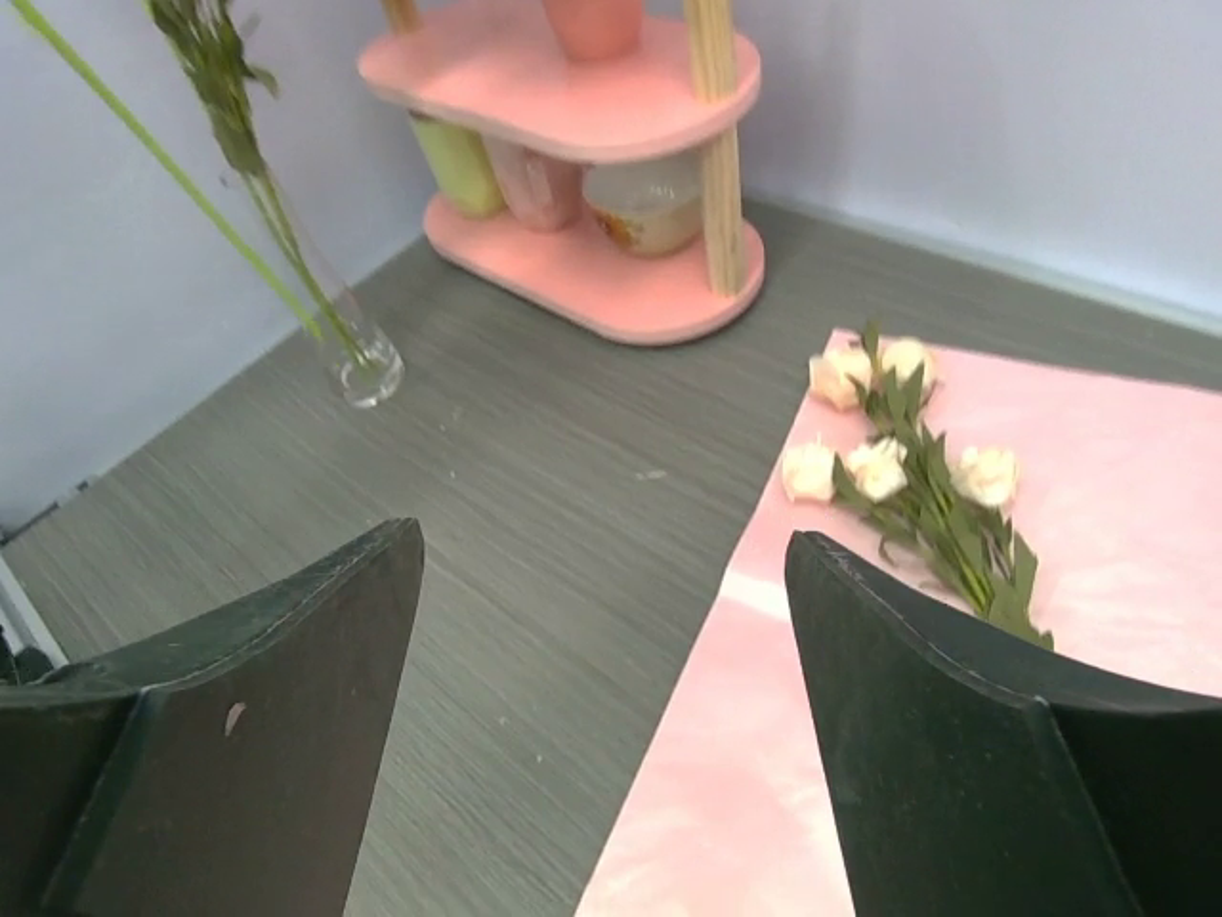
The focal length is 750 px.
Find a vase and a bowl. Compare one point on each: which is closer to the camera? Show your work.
Vase: pixel (596, 29), depth ≈ 54.2 cm
Bowl: pixel (642, 201), depth ≈ 62.1 cm
Comparison: 54.2 < 62.1
Answer: vase
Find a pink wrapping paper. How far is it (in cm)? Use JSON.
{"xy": [722, 831], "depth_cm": 39.1}
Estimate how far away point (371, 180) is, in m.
0.817
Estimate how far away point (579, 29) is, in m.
0.546
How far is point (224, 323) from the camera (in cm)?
76.8
